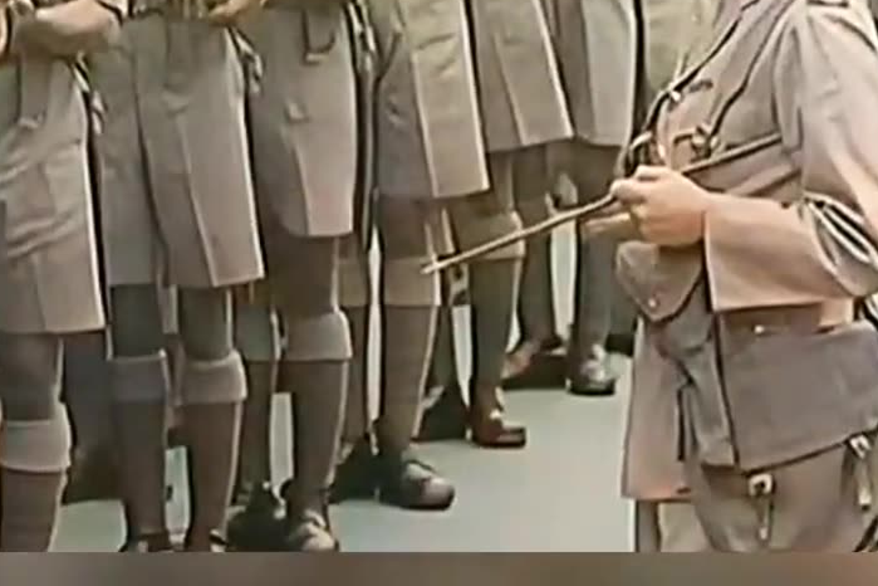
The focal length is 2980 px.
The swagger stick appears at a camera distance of 449cm.
